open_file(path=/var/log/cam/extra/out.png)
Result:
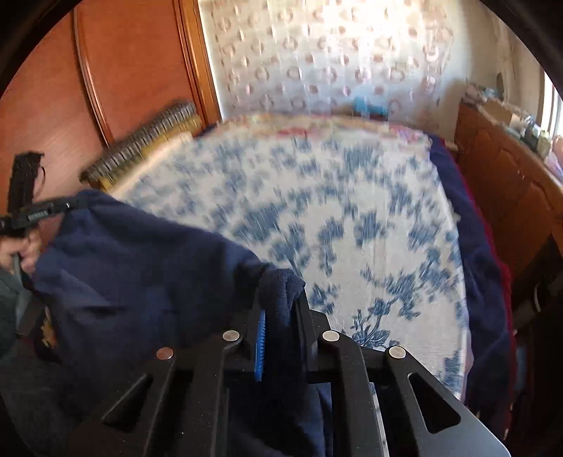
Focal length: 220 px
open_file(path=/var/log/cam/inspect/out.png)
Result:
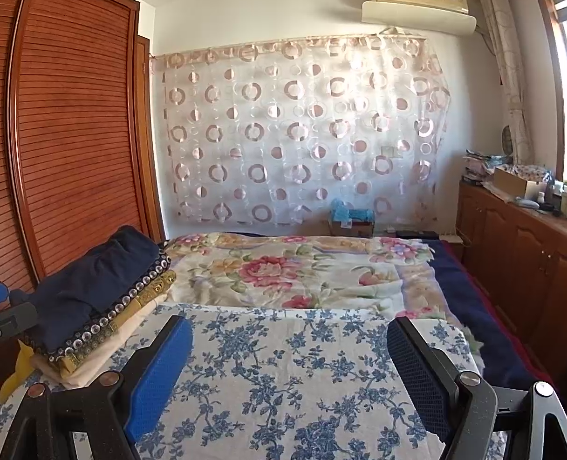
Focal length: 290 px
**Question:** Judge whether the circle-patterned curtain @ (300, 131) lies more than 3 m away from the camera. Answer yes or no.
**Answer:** No.

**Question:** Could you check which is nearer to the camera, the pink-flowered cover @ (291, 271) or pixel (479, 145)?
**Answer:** pink-flowered cover @ (291, 271)

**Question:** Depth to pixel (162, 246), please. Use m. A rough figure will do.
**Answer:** 1.44

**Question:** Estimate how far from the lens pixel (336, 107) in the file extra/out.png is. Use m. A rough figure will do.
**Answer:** 1.69

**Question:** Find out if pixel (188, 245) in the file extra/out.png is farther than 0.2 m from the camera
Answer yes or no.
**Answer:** No.

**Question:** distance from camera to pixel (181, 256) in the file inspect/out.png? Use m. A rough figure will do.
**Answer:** 1.32

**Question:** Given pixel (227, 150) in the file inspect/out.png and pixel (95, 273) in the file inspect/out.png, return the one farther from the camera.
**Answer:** pixel (227, 150) in the file inspect/out.png

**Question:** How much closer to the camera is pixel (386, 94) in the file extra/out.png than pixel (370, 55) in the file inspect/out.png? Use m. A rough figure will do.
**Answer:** 0.31

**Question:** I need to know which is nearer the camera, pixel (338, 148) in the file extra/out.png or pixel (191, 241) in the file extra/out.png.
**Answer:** pixel (191, 241) in the file extra/out.png

